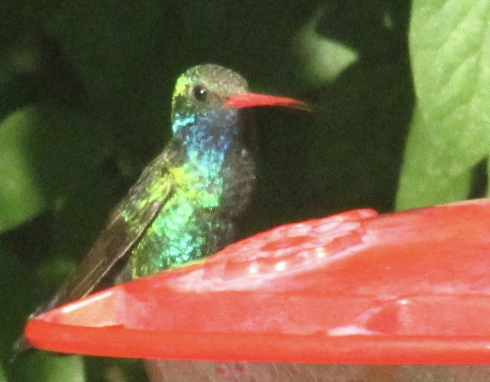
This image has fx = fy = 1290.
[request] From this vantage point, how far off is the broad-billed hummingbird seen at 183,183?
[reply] Somewhere near 30.3 cm.
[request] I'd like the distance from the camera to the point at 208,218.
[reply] Somewhere near 30.0 cm.
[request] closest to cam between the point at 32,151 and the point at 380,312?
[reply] The closer one is the point at 380,312.
